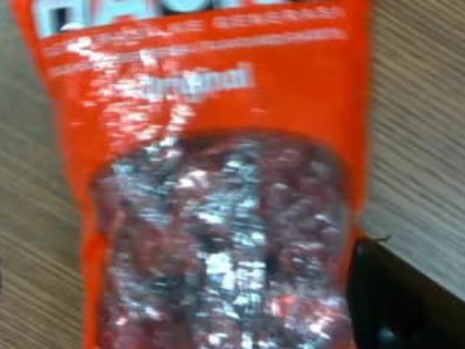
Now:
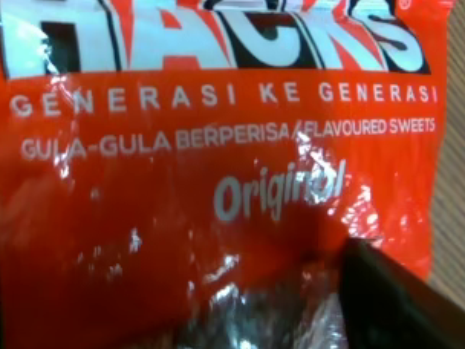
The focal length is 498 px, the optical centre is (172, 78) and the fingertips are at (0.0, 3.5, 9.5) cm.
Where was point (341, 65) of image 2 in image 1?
[237, 4]
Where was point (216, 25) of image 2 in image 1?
out of view
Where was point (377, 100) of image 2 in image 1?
[270, 22]
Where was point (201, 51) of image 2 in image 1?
[137, 10]
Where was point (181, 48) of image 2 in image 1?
[125, 10]
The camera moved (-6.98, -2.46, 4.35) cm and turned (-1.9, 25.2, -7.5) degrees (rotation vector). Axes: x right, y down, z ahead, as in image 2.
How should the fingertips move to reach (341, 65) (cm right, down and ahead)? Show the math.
Same point in image 1: (237, 4)
Lens distortion: small
With the camera's turn undone = (237, 4) rotated by (1.9, -25.2, 7.5) degrees = (24, -22)
Shift in x = 24 - 341 = -317 px
Pixels from centre = 24 - 172 = -148 px
Depth = (focal length * move right - pixels from centre * move ahead) / shift = (498 * (-6.98) - (-148) * 4.35) / (-317) = (-3476.04 - (-643.8)) / (-317) = -2832.24 / (-317) = 8.9 cm
Right of the camera = (x - centre x) * depth / focal length = (341 - 172) * 8.9 / 498 = 3.0 cm
Down from the camera = (y - centre y) * depth / focal length = (65 - 78) * 8.9 / 498 = -0.2 cm
Offset = (right, down, depth) - fingertips = (3.0, -0.2, 8.9) - (0.0, 3.5, 9.5) = (3.0, -3.7, -0.6) cm
Would the fingertips close on that exact spot? no
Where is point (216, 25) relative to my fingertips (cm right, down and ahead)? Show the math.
Same point in image 1: out of view, so can't triangulate
Depth ≈ 8.5 cm
Right of the camera = (x - centre x) * depth / focal length = (216 - 172) * 8.5 / 498 = 0.8 cm
Down from the camera = (y - centre y) * depth / focal length = (25 - 78) * 8.5 / 498 = -0.9 cm
Offset = (right, down, depth) - fingertips = (0.8, -0.9, 8.5) - (0.0, 3.5, 9.5) = (0.8, -4.4, -1.0) cm
Would the fingertips close on that exact spot? no
